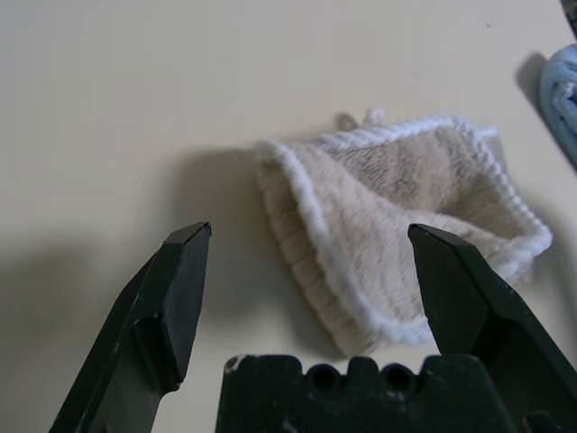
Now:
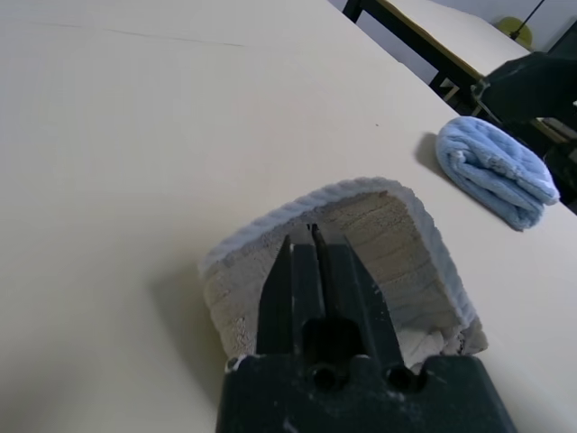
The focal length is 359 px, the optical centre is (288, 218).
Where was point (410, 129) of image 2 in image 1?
[521, 43]
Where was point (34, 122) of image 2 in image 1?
out of view
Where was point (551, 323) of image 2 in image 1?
out of view
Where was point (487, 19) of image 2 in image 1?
out of view
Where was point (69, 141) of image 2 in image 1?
out of view
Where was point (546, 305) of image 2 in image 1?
out of view
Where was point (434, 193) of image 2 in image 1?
[522, 123]
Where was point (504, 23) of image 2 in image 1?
out of view
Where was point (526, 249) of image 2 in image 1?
out of view
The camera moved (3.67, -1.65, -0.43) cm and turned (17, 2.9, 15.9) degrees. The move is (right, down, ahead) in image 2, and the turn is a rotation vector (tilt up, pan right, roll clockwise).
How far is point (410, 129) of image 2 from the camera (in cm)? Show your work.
Same point in image 1: (521, 43)
Lens distortion: small
Without the rotation = (521, 43) rotated by (-17, -2.9, -15.9) degrees = (438, 117)
Shift in x = 438 - 410 = 28 px
Pixels from centre = 438 - 288 = 150 px
Depth = (focal length * move right - pixels from centre * move ahead) / shift = (359 * 3.67 - 150 * (-0.43)) / 28 = (1317.53 - (-64.5)) / 28 = 1382.03 / 28 = 49.4 cm
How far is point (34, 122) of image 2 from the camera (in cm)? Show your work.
Same point in image 1: out of view, so can't triangulate
Estimated depth ≈ 24.8 cm
